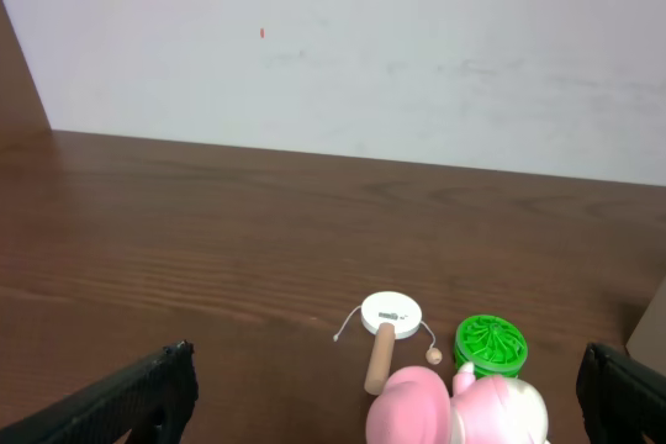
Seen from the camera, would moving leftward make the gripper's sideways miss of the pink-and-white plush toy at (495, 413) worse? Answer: yes
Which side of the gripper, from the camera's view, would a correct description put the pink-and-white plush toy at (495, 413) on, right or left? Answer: right
